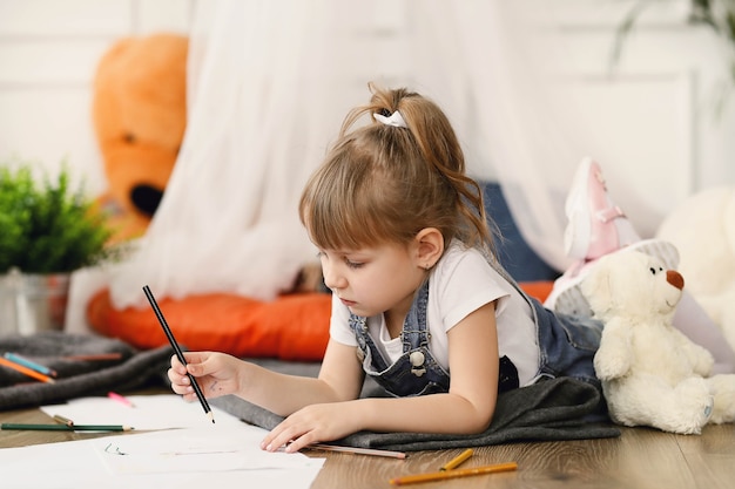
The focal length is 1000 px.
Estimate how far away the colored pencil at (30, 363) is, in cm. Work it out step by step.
Opposite edges: (4, 353), (56, 374)
Real size across the view ≈ 10.0 cm
Size in pixels = √((56 - 4)² + (374 - 353)²) = 56 px
Distance = focal length · real size / size in pixels = 1000 · 10.0 / 56 = 178.6 cm
